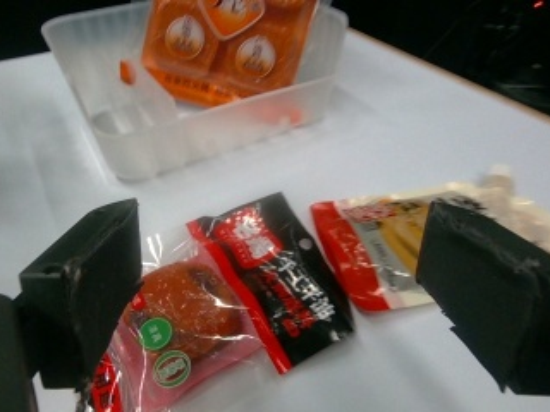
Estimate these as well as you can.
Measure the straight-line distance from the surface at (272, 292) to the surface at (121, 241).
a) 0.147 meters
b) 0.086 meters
a) 0.147 meters
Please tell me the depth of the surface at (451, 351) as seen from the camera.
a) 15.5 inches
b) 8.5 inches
b) 8.5 inches
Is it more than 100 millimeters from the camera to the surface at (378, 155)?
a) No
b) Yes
b) Yes
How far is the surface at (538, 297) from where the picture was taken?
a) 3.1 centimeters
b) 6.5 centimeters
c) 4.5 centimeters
b) 6.5 centimeters
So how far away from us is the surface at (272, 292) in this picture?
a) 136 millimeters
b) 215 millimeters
b) 215 millimeters
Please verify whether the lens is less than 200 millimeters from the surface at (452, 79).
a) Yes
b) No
b) No
